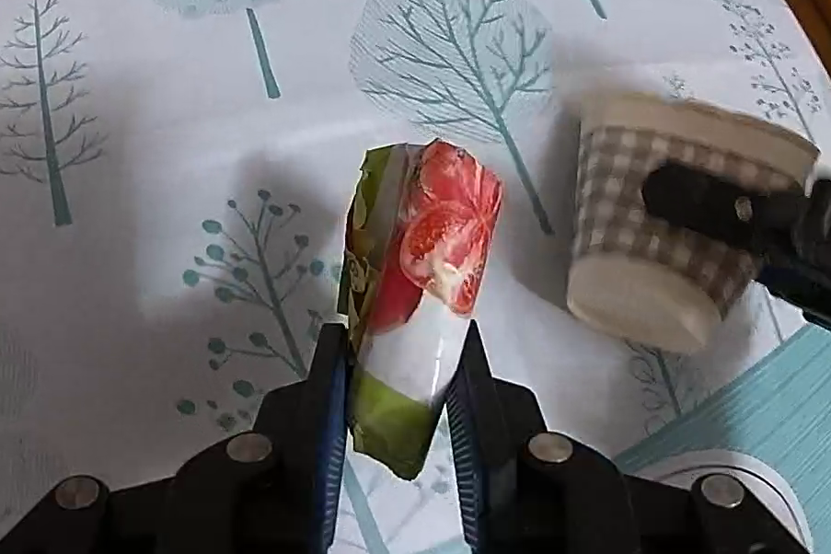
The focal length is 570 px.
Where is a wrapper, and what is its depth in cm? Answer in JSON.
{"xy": [423, 217], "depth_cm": 9.7}
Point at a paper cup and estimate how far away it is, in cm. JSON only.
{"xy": [653, 283], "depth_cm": 16.1}
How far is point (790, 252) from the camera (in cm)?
12.4
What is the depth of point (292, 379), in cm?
16.4
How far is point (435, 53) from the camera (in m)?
0.22
